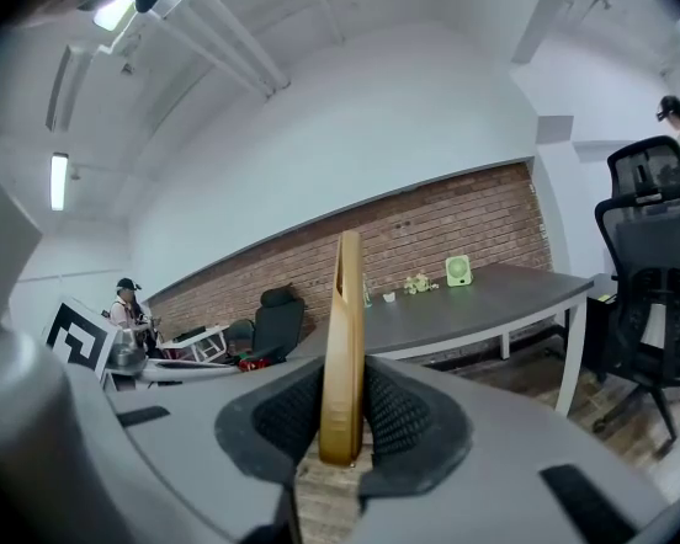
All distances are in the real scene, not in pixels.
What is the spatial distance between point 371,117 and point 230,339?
7.942ft

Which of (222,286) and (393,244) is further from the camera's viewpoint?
(222,286)

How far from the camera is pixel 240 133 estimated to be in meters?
1.434

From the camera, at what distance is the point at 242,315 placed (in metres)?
1.844

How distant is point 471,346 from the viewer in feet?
3.996

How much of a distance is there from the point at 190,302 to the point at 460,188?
324.1cm

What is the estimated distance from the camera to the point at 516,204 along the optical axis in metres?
0.987

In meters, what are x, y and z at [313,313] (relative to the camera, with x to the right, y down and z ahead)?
(-0.228, 0.353, 1.567)

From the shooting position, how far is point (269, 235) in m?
1.459

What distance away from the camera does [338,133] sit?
3.884 ft

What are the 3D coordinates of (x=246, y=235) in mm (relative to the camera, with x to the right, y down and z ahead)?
(-817, -315, 1531)

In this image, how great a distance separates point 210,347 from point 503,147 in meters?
3.114

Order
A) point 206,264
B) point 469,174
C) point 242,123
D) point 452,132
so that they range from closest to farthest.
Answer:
point 452,132 < point 469,174 < point 242,123 < point 206,264

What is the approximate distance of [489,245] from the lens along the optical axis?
43.08 inches

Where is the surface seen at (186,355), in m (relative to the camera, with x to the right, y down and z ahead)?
(-1.534, 0.830, 1.487)

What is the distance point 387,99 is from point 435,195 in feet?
2.679

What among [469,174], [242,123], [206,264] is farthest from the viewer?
[206,264]

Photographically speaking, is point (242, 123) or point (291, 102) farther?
point (242, 123)

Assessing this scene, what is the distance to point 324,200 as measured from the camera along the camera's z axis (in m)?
1.282

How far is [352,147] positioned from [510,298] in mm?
1299

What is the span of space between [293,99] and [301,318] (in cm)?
184.9

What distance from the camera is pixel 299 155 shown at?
1291mm

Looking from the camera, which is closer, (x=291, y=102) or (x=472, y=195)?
(x=472, y=195)
